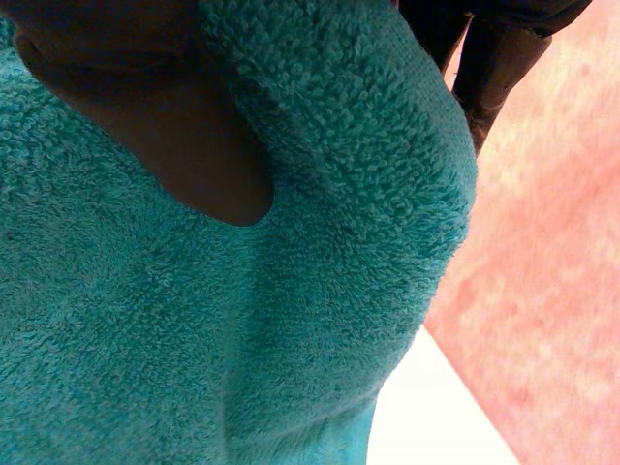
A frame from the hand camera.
Please verify whether the lens is less than 30 centimeters from the point at column 498, row 363.
(A) No
(B) Yes
Answer:
(A) No
closer one? the point at column 569, row 375 / the point at column 490, row 243
(A) the point at column 490, row 243
(B) the point at column 569, row 375
Answer:
(B) the point at column 569, row 375
Tell me which of the point at column 586, row 356 and the point at column 452, row 302 is more distant from the lens.
(A) the point at column 452, row 302
(B) the point at column 586, row 356
Answer:
(A) the point at column 452, row 302
